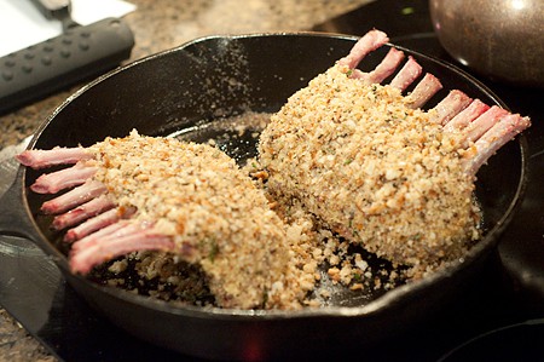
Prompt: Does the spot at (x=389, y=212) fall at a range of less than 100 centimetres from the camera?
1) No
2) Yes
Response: 2

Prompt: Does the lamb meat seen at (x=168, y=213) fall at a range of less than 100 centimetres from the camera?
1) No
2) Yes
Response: 2

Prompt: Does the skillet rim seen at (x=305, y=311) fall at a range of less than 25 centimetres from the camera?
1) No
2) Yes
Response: 1

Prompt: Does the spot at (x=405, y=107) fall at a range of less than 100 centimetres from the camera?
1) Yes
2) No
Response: 1

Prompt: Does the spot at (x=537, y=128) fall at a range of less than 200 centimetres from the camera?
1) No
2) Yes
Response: 2

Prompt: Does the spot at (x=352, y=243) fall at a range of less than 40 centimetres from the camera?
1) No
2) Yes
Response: 1

